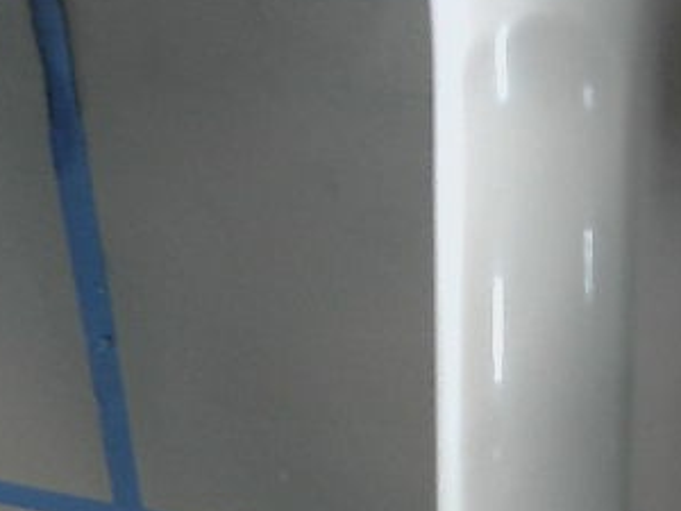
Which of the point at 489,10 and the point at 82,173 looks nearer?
the point at 489,10

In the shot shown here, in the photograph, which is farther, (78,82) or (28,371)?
(28,371)

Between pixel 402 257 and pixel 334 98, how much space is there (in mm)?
43

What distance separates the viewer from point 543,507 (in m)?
0.12

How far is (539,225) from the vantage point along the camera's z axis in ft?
0.39

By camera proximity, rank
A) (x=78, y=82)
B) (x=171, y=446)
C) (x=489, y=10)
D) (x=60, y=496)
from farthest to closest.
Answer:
1. (x=60, y=496)
2. (x=171, y=446)
3. (x=78, y=82)
4. (x=489, y=10)

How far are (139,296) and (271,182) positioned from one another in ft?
0.19

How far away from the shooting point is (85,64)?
0.26m

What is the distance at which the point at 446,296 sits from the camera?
12.7cm

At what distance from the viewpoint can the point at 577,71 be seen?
0.383 feet

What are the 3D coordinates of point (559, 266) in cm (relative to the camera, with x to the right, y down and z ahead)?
(2.5, 0.1, 12.0)

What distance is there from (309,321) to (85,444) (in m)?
0.09

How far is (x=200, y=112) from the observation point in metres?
0.26

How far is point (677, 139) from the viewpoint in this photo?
220mm

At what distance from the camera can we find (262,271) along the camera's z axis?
10.82 inches

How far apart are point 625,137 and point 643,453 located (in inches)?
6.37

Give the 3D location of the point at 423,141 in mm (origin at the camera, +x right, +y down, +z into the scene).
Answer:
(19, -26, 241)

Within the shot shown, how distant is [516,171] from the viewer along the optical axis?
0.12m

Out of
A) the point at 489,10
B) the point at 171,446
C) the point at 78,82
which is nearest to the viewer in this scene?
the point at 489,10

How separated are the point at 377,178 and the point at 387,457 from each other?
0.08m

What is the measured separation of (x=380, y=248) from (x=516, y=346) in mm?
139

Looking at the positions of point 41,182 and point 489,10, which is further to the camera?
point 41,182

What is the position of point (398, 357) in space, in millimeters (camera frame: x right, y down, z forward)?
(15, 26, 274)
